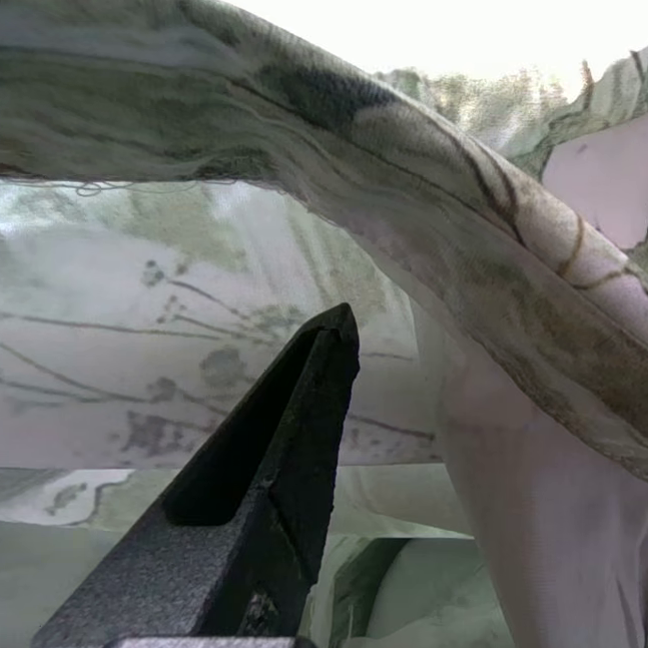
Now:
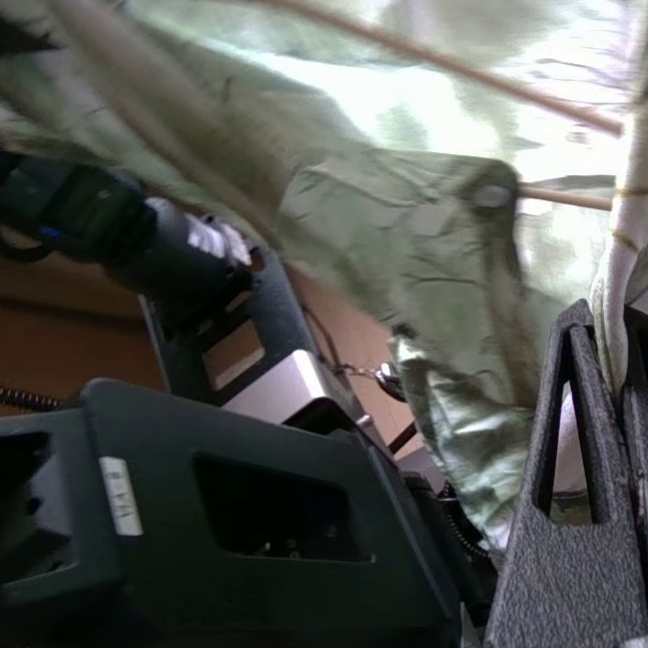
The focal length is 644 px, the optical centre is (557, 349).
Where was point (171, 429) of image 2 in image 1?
out of view
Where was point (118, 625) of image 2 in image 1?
out of view
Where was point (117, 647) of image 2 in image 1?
out of view
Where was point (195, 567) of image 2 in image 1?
out of view
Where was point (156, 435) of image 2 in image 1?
out of view
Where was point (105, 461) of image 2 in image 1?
out of view
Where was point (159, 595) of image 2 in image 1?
out of view
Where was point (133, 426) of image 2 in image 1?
out of view
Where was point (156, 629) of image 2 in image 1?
out of view
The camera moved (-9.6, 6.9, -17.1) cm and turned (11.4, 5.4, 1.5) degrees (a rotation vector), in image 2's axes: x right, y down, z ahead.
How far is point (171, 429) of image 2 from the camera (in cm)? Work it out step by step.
Same point in image 1: out of view, so can't triangulate
Depth by eye ~ 34.3 cm
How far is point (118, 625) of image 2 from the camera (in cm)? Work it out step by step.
Same point in image 1: out of view, so can't triangulate
Depth by eye ~ 26.3 cm
